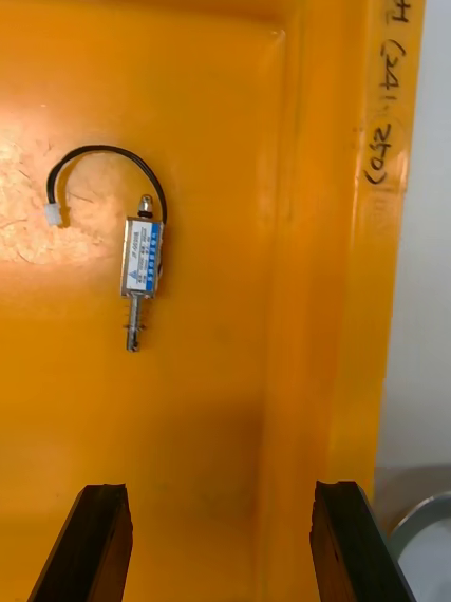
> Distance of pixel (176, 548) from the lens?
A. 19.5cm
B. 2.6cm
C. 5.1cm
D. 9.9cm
A
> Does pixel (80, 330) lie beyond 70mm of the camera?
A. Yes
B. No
A
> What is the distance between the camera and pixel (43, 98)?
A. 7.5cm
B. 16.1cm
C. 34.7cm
B
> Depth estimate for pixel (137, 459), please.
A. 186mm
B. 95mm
A
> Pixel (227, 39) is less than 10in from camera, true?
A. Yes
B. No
A
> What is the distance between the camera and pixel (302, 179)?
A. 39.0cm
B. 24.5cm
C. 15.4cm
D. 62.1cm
C
